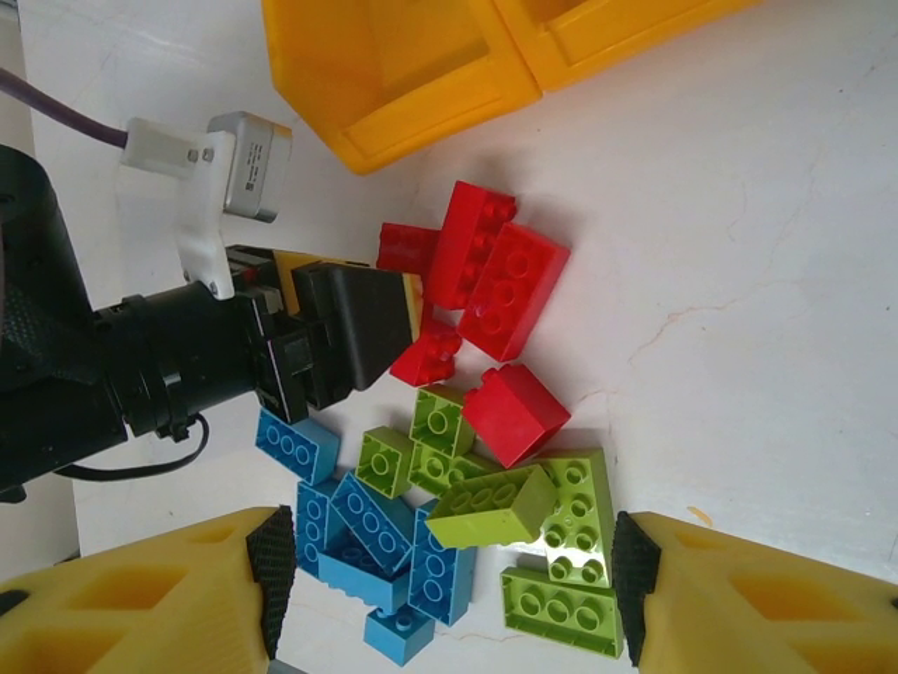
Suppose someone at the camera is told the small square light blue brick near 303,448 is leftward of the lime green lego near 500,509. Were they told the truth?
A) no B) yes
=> B)
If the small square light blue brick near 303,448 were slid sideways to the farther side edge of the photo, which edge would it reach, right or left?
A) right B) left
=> A)
